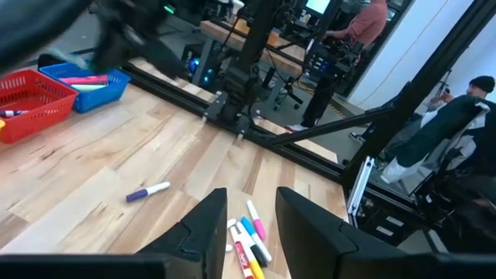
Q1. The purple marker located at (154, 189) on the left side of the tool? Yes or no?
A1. Yes.

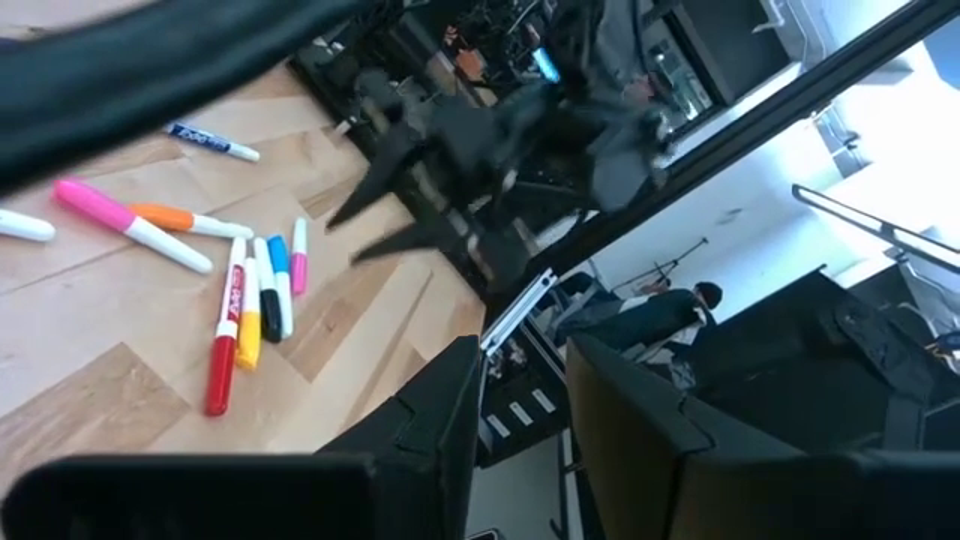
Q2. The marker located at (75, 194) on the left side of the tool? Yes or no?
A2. Yes.

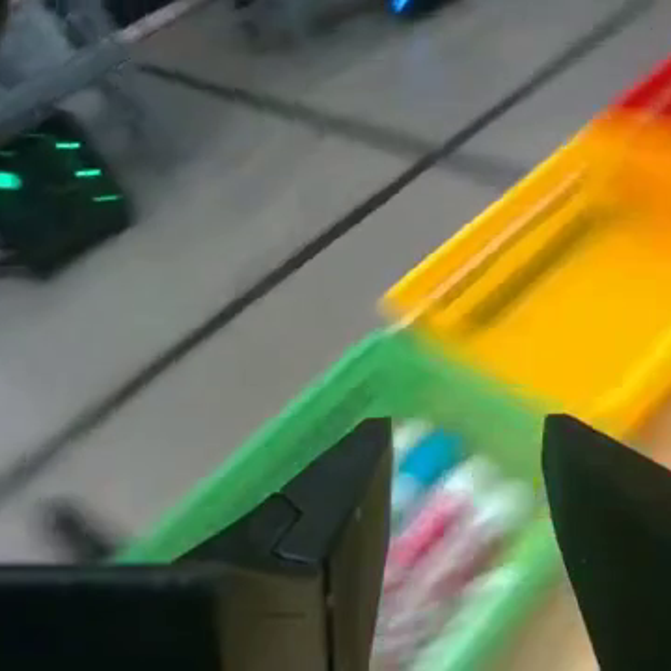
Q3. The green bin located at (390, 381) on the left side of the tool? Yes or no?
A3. Yes.

